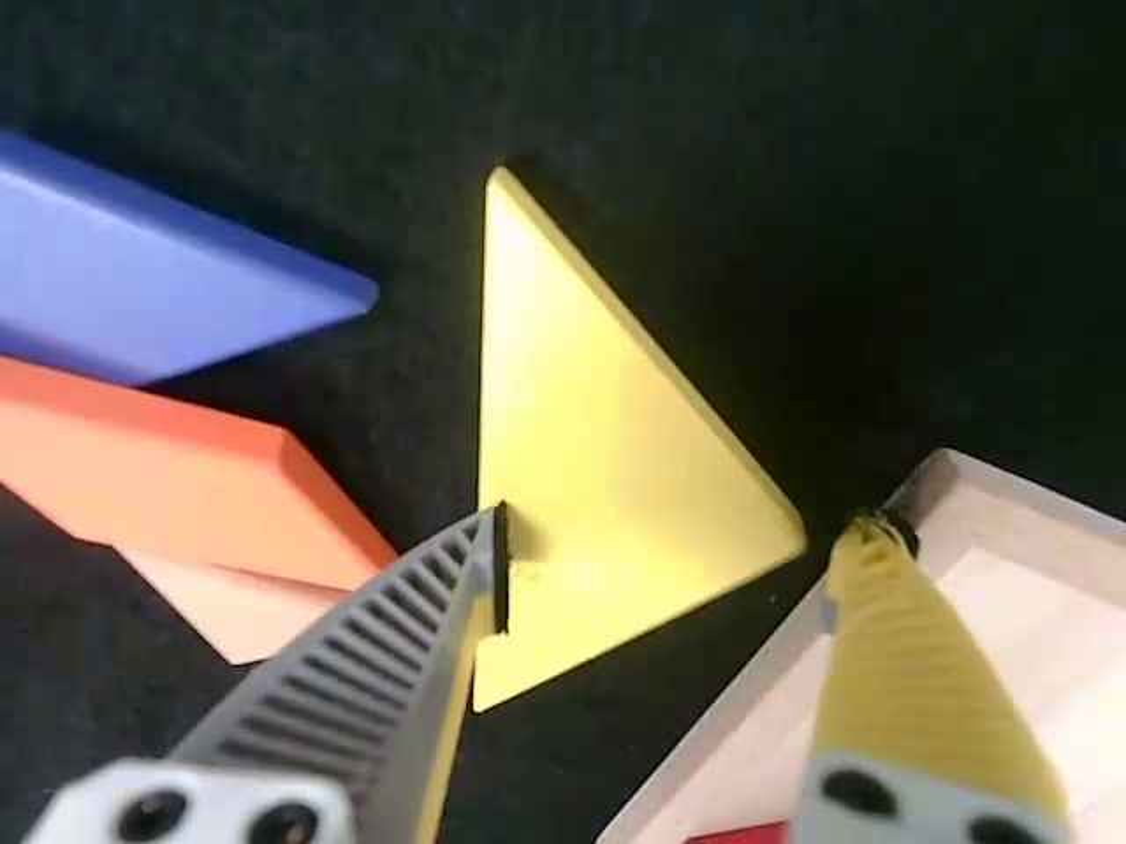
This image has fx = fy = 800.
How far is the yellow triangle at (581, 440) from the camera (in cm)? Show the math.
True size: about 3.8 cm
Edges: (479, 439), (741, 444)
Size in the image = sqrt((741 - 479)^2 + (444 - 439)^2) = 262 px
Distance = focal length * true size / size in the image = 800 * 3.8 / 262 = 11.6 cm
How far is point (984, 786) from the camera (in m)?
0.076
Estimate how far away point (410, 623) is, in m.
0.098
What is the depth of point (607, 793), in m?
0.162
